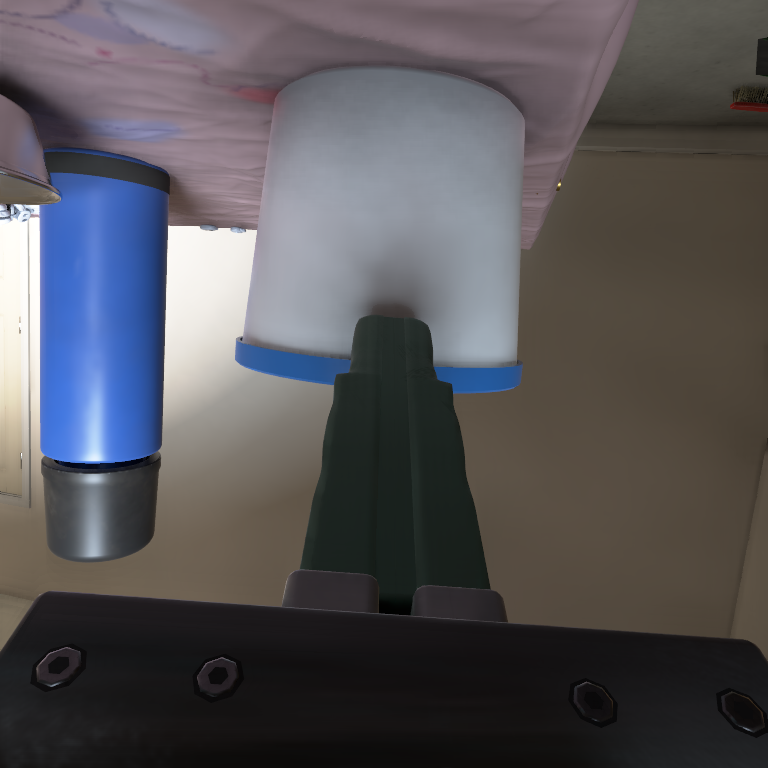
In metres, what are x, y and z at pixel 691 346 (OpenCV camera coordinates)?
(1.241, -0.151, 2.243)

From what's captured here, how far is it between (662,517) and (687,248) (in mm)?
1111

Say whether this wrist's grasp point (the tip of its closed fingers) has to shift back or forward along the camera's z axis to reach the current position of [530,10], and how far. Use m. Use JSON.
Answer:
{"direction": "back", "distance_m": 0.028}

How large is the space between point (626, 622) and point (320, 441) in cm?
158.0

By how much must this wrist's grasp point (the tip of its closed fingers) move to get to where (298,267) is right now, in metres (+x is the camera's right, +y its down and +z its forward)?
(-0.031, -0.027, 0.021)

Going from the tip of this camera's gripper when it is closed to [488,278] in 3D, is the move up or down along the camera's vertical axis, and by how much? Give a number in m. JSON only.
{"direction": "up", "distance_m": 0.024}

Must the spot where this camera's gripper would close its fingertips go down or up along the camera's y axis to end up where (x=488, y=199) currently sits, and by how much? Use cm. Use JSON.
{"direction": "up", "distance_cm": 5.1}

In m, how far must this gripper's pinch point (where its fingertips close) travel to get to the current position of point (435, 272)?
0.032

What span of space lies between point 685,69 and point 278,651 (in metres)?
2.112

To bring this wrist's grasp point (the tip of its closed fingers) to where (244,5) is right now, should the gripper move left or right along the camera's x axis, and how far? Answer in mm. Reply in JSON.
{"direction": "left", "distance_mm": 39}

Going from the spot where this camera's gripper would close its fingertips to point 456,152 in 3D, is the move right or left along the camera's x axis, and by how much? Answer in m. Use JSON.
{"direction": "right", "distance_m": 0.022}

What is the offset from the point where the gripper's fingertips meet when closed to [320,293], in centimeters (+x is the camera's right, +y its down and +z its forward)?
(-2.3, -1.7, 1.7)

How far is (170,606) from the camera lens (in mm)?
60

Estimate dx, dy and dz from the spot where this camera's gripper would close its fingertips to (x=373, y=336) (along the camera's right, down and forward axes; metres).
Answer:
(-0.005, 0.000, -0.019)

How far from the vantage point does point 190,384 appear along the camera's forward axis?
2.755m

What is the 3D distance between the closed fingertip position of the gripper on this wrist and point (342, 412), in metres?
0.057

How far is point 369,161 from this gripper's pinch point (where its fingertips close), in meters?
0.061

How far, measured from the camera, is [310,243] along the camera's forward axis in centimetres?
18.6

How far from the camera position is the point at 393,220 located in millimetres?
180

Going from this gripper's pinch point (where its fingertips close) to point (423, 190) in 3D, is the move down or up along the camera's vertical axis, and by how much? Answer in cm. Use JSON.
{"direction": "up", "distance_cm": 5.0}
